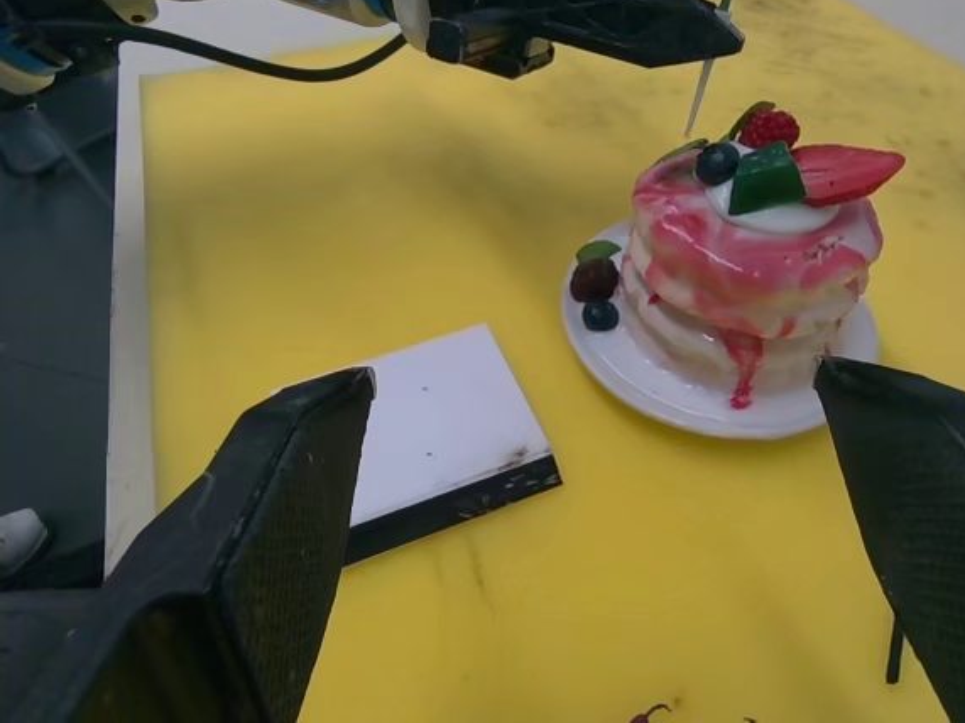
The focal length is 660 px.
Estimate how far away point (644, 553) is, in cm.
21.1
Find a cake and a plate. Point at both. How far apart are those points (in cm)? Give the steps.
Cake: at (752, 249), depth ≈ 20.6 cm
Plate: at (673, 401), depth ≈ 23.6 cm
Offset in the image plane ≈ 5.5 cm
Depth offset = 23.6 − 20.6 = 3.0 cm
Total distance = √(offset in the image plane² + depth offset²) = √(5.5² + 3.0²) = 6.3 cm
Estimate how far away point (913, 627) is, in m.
0.08
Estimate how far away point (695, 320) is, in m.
0.23
